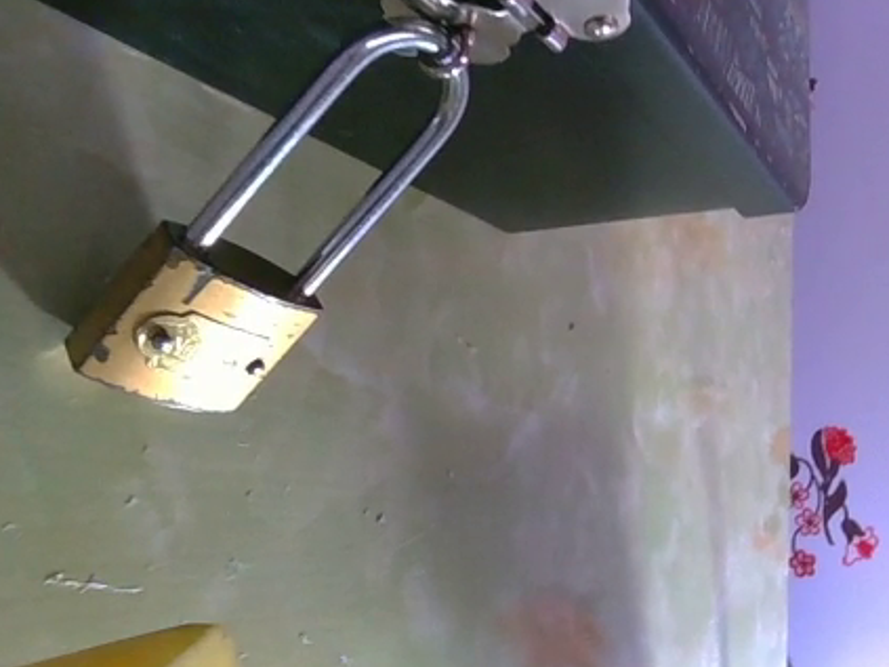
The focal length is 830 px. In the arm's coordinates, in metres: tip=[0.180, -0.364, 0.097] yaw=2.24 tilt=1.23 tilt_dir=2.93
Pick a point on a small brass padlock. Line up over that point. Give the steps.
Small brass padlock: pixel (192, 318)
Where the gripper would land: (97, 568)
Gap right in the picture ≈ -0.003 m
Gap up in the picture ≈ 0.038 m
Picture right, in the arm's axes = (cos(yaw), sin(yaw)) = (cos(2.24), sin(2.24)) = (-0.620, 0.784)
Picture up, in the arm's axes = (-sin(yaw), cos(yaw)) = (-0.784, -0.620)
Move = gap right × picture right + gap up × picture up = -0.003 × (-0.620, 0.784) + 0.038 × (-0.784, -0.620) = (-0.028, -0.026) m
Goal = tip + move = (0.180, -0.364) + (-0.028, -0.026) = (0.152, -0.390) m
Distance to move = √((-0.028)² + (-0.026)²) = 0.038 m
Lined up to begin with (within 0.02 m)? 0.038 ≥ 0.02, so no
